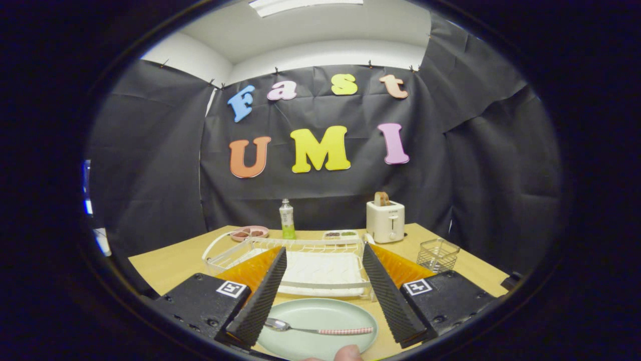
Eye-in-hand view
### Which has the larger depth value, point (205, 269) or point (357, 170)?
point (357, 170)

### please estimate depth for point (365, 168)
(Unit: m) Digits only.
0.931

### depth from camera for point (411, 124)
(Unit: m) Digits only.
0.910

